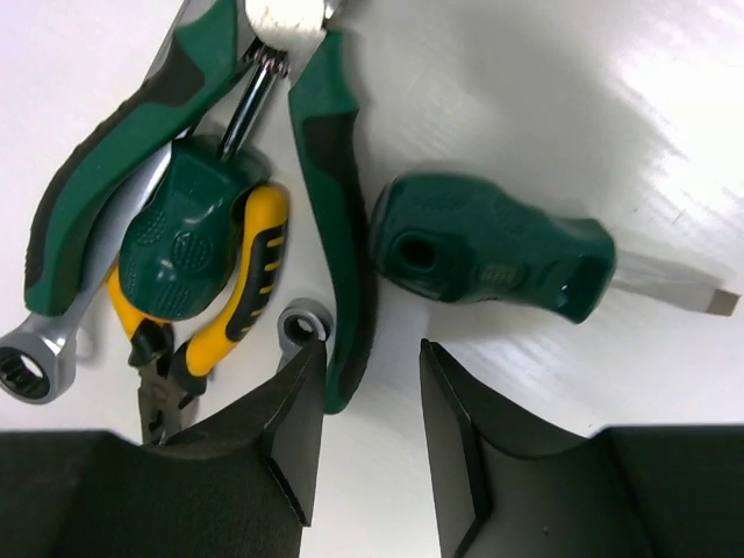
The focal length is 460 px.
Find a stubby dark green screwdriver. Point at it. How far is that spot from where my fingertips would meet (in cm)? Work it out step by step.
Where the fingertips would meet: pixel (371, 351), depth ≈ 14.9 cm
Stubby dark green screwdriver: pixel (487, 254), depth ≈ 10.4 cm
Ahead = object depth − fingertip depth = 10.4 − 14.9 = -4.5 cm
Right of the fingertips ≈ 2.7 cm
Down from the fingertips ≈ -2.9 cm
Total distance = √(ahead² + right² + down²) = √((-4.5)² + 2.7² + (-2.9)²) = 6.0 cm
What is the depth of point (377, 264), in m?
0.115
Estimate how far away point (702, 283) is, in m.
0.120
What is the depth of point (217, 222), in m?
0.134
